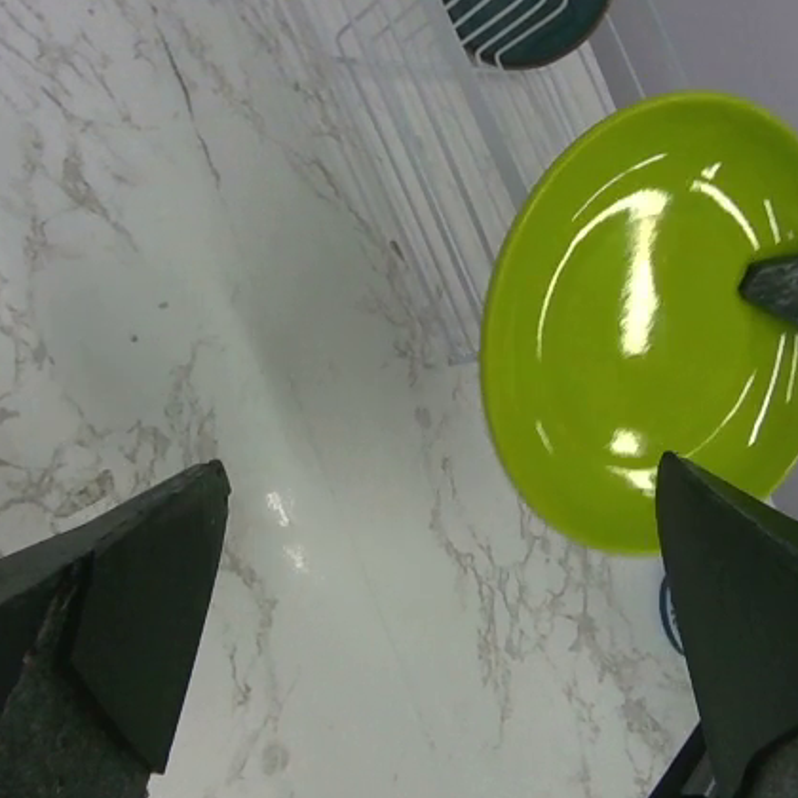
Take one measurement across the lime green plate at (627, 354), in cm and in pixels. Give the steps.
Actual span: about 14.5 cm
Edges: (651, 549), (671, 95)
Span in pixels = sqrt((671 - 651)^2 + (549 - 95)^2) = 454 px
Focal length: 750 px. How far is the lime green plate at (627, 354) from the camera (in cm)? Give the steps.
Distance = focal length * actual span / span in pixels = 750 * 14.5 / 454 = 24.0 cm
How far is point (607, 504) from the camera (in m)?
0.251
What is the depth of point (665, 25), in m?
0.784
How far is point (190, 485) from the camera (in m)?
0.128
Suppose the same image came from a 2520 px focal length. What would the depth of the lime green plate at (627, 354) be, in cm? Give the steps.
Distance = focal length * actual span / span in pixels = 2520 * 14.5 / 454 = 80.5 cm
